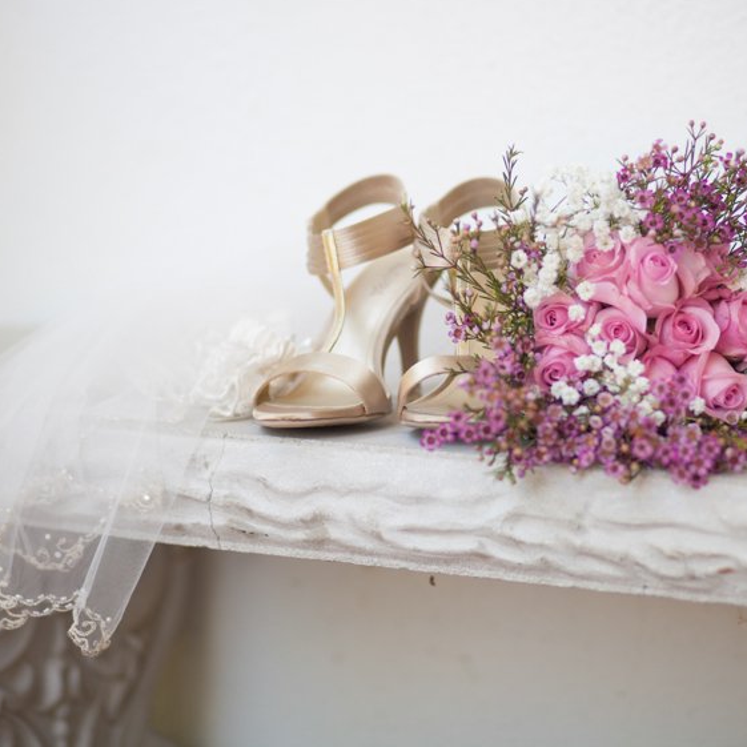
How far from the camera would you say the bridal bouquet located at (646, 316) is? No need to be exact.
638 mm.
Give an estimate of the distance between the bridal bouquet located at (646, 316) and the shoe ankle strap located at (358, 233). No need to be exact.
234 mm.
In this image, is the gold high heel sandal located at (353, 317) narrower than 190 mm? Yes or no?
Yes.
